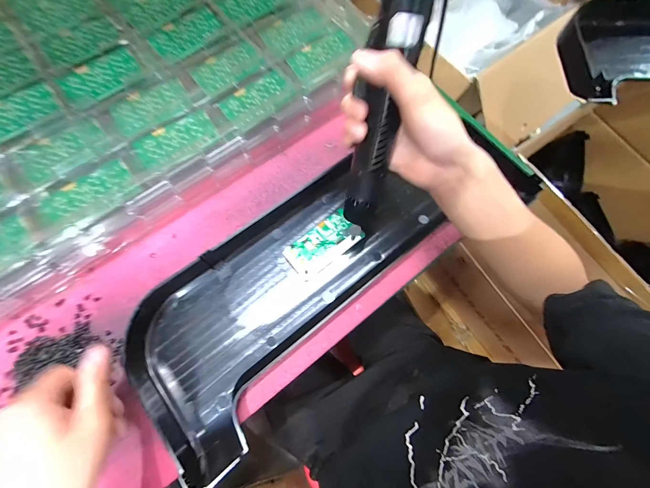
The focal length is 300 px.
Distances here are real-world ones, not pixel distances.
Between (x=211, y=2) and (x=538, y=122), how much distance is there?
0.91m

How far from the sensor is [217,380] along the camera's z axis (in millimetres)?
329

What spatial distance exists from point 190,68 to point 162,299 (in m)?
0.30

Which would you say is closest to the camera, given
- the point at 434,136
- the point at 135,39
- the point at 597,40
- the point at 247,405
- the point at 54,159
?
the point at 434,136

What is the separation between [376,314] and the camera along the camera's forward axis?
0.59 meters

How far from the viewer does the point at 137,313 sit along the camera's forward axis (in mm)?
308

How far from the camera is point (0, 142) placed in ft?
1.15

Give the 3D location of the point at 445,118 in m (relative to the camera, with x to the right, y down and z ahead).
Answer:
(0.093, -0.097, 0.232)

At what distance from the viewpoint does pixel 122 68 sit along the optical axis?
0.39m

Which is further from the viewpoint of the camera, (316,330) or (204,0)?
(204,0)

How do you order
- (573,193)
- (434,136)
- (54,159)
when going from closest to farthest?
(434,136), (54,159), (573,193)

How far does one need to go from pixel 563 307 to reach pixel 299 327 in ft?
0.88

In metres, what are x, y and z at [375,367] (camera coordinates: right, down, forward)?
(0.087, 0.212, 0.513)

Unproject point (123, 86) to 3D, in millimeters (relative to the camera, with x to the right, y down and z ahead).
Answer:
(-259, -203, 385)

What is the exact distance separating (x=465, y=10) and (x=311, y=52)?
0.83 meters

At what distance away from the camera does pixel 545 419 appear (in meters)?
0.27

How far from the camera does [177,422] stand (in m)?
0.31

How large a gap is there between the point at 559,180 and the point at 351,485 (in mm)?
968

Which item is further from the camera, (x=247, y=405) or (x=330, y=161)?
(x=330, y=161)

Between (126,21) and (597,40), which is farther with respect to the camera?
(597,40)

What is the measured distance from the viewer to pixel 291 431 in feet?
1.68

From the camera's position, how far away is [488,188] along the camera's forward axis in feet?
0.85

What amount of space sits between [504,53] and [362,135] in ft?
3.06
